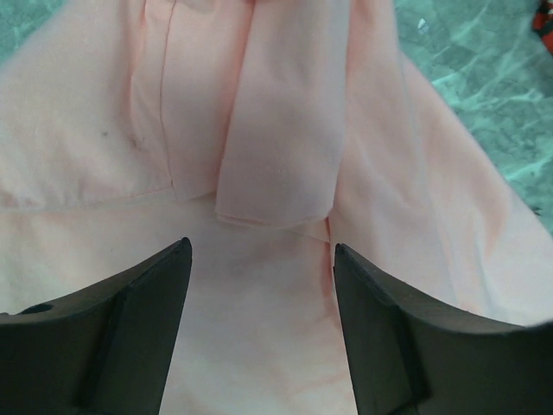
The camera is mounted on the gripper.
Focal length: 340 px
Measured left/right from the fingertips, the pink cloth at (162, 121) sits five centimetres left.
From where the picture was taken, the pink cloth at (162, 121) is about sixteen centimetres away.
